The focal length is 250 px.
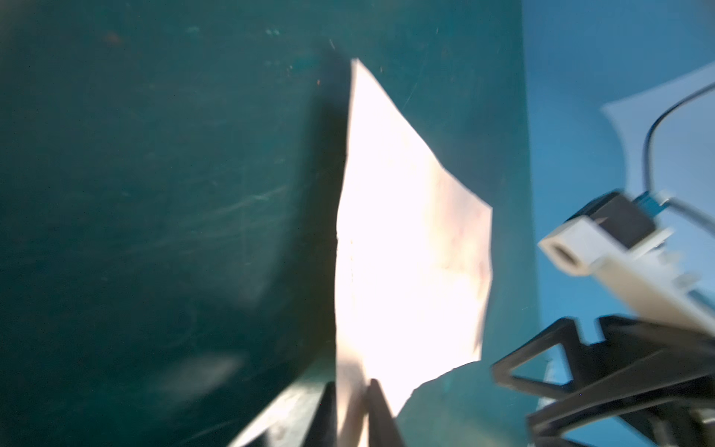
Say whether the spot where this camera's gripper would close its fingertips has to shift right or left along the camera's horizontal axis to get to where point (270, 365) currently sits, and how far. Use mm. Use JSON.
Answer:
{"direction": "left", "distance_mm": 30}

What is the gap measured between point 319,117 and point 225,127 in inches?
1.49

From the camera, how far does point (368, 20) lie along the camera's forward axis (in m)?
0.120

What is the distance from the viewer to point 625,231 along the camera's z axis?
0.154m

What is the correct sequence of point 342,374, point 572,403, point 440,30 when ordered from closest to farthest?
point 342,374, point 572,403, point 440,30

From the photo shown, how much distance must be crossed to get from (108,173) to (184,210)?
0.017 meters

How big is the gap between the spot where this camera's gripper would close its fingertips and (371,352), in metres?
0.032

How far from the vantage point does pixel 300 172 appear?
9.8cm

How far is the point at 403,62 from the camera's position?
5.49 inches

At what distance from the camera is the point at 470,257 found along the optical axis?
212 millimetres

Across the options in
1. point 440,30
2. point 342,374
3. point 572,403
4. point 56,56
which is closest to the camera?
point 56,56

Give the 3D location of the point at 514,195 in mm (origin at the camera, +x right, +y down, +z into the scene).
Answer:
(193, -52, 298)

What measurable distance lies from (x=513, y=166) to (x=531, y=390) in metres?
0.217

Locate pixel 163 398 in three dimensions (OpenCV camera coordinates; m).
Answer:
(-0.054, 0.041, 0.070)

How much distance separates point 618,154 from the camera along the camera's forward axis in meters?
0.327

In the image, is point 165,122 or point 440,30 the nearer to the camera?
point 165,122

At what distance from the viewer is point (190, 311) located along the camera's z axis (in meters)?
0.074

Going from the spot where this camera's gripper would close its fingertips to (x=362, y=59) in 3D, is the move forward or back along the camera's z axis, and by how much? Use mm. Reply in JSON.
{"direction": "forward", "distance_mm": 22}

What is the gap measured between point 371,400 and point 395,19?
169 millimetres

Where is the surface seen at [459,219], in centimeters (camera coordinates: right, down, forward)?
(8.3, -1.6, 19.5)

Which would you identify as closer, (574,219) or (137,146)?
(137,146)

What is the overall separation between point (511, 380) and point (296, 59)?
0.271 m

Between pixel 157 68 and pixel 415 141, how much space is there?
0.121 meters

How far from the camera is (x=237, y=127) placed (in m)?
0.082

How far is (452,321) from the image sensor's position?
19.1cm

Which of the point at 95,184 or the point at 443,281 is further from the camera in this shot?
the point at 443,281

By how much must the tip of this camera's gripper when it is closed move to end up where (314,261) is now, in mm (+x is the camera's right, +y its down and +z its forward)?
(-16, -43, 8)
